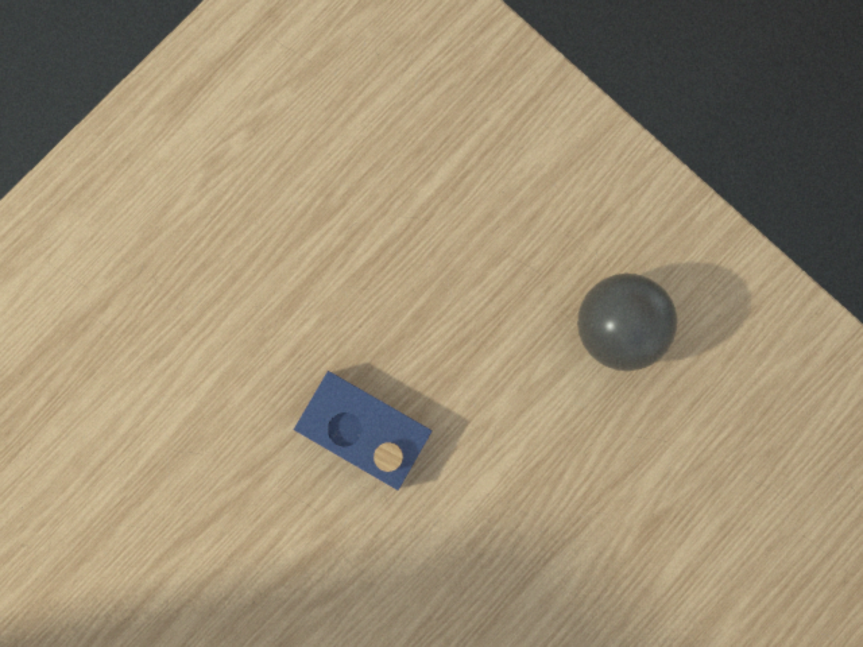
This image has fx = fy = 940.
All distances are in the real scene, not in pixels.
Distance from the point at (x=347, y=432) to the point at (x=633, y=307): 0.18 m
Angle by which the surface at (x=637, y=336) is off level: 23°
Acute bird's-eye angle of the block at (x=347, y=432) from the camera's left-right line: 30°
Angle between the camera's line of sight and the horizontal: 84°
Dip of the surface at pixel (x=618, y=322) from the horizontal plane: 23°
